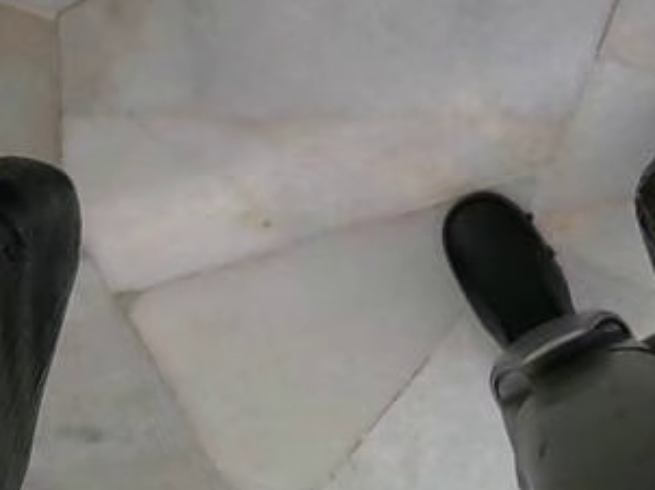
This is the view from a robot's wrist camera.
1. How far away does the surface at column 168, row 339 sit from the point where this was shot (metres)?
approx. 0.71 m
2. How far away does the surface at column 387, row 111 sit from the point where this was shot (metres)?
approx. 0.65 m
3. How far away does the surface at column 224, row 170 sit from the point where this was shot (metres)?
approx. 0.67 m
4. How far away does the surface at column 187, row 135 sit from the point where this was shot (metres)?
approx. 0.67 m
5. How far away does the surface at column 300, row 63 sit from the point where this was shot (metres)?
approx. 0.65 m
6. How far away does the surface at column 241, row 321 sit from the point where this was shot (metres)?
approx. 0.69 m
